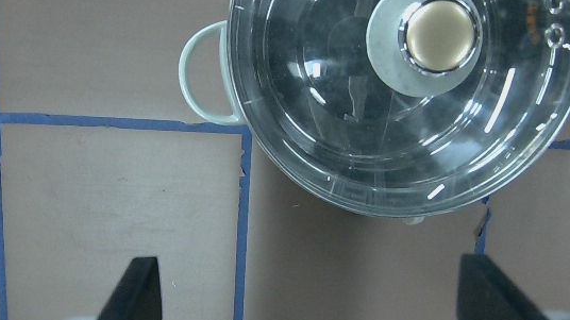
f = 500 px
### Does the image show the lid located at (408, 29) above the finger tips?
yes

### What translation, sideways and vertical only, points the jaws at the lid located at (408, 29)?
right by 2.4 in and up by 3.1 in

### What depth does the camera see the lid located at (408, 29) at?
~10.7 in

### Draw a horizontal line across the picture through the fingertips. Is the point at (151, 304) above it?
no

